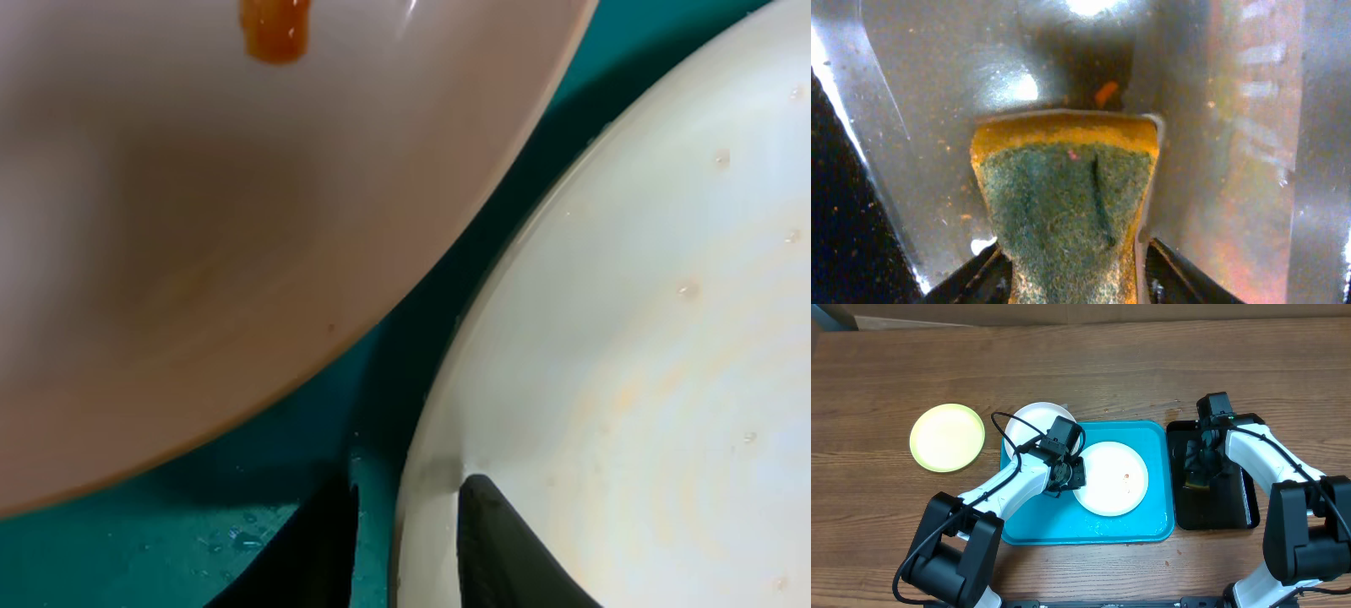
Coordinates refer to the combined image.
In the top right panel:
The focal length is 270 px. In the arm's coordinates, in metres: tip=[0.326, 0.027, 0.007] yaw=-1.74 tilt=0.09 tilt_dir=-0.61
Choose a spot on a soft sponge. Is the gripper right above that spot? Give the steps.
Soft sponge: pixel (1063, 194)
Spot straight below the gripper: (1077, 251)
Error right in the picture: about -0.004 m
Error up in the picture: about 0.030 m
Picture right, in the arm's axes = (cos(yaw), sin(yaw)) = (cos(-1.74), sin(-1.74)) = (-0.168, -0.986)
Picture up, in the arm's axes = (-sin(yaw), cos(yaw)) = (0.986, -0.168)
Move = error right * picture right + error up * picture up = -0.004 * (-0.168, -0.986) + 0.030 * (0.986, -0.168) = (0.030, -0.001) m
Goal = tip + move = (0.326, 0.027) + (0.030, -0.001) = (0.356, 0.026) m
Length of the move = sqrt(0.030^2 + (-0.001)^2) = 0.030 m
Lined up (within 0.02 m)? 0.030 >= 0.02, so no
